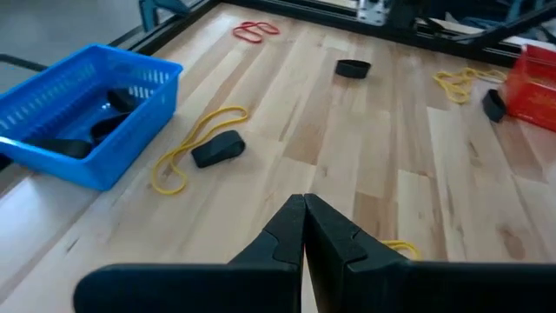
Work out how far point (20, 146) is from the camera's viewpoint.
20.5 centimetres

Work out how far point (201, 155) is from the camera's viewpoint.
27.7 centimetres

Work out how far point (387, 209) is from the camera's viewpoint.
27.4 centimetres

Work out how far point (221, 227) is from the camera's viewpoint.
24.2 centimetres

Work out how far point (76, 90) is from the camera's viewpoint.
29.7 centimetres

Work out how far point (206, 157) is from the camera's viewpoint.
27.5 centimetres

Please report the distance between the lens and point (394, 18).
53.0 centimetres

